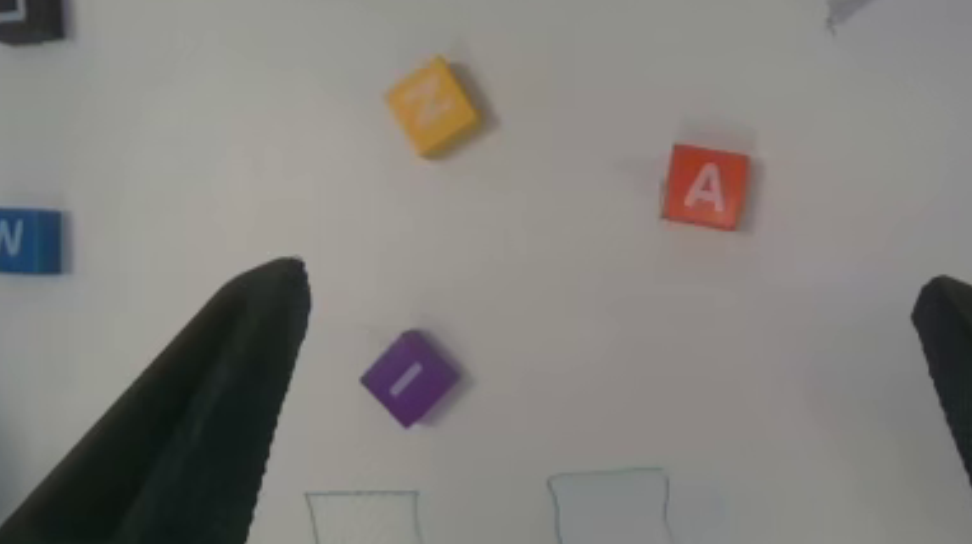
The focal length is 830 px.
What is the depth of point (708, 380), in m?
0.34
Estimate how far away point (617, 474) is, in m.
0.35
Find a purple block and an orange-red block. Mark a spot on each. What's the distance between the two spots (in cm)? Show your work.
Purple block: pixel (413, 374), depth ≈ 34.4 cm
Orange-red block: pixel (708, 181), depth ≈ 32.0 cm
Offset in the image plane ≈ 14.0 cm
Depth offset = 34.4 - 32.0 = 2.4 cm
Distance = √(offset in the image plane² + depth offset²) = √(14.0² + 2.4²) = 14.2 cm
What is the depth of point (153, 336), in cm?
37.7
